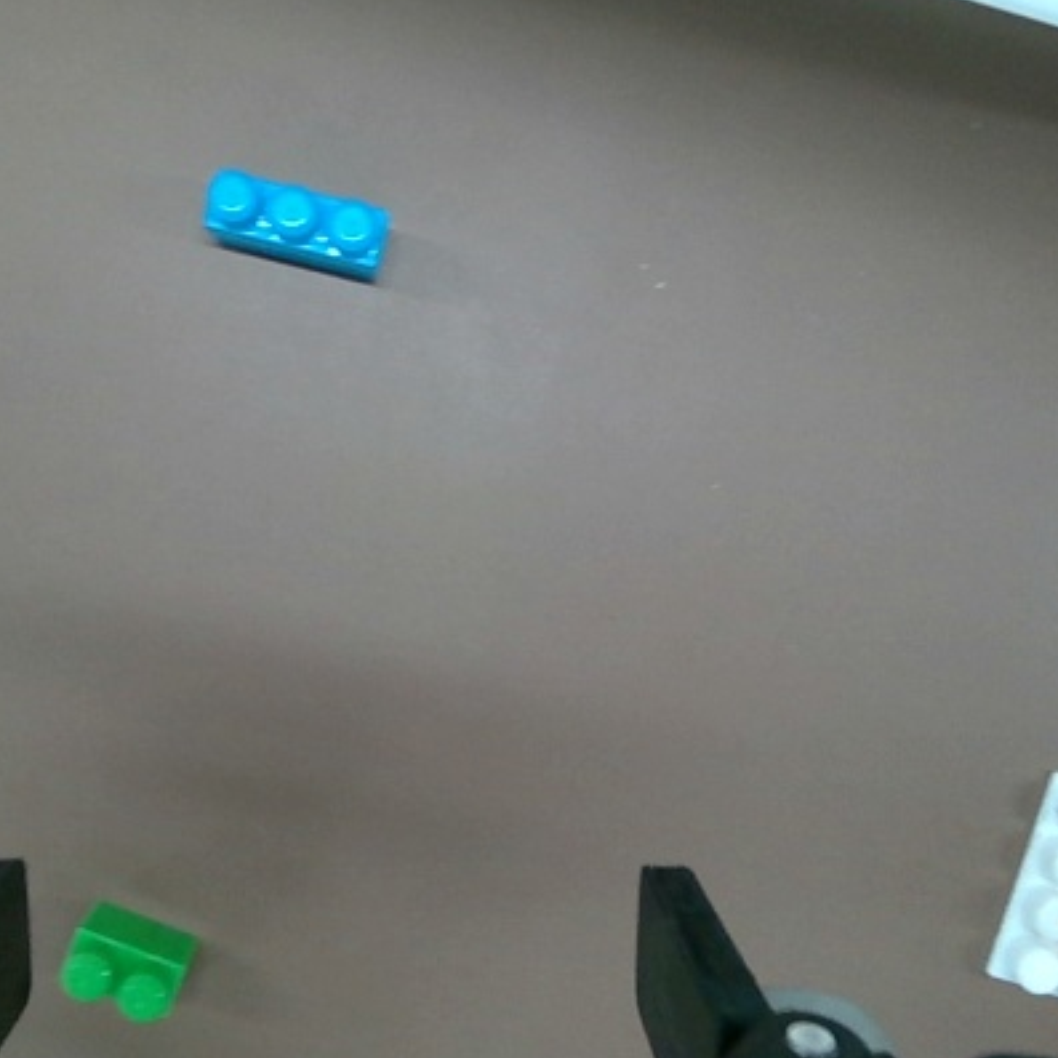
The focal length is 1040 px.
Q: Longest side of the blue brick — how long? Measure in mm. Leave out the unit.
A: 94
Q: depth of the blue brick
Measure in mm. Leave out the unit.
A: 532
